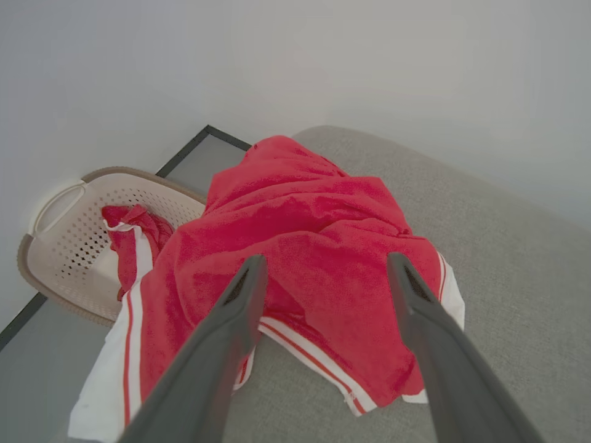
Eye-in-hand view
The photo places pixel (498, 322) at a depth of 24.8 centimeters.
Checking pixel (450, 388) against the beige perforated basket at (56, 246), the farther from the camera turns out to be the beige perforated basket at (56, 246).
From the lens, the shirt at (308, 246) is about 21.6 centimeters away.
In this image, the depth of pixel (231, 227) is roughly 25.8 centimeters.
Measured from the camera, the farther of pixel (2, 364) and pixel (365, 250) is pixel (2, 364).
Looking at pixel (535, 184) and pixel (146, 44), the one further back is pixel (146, 44).
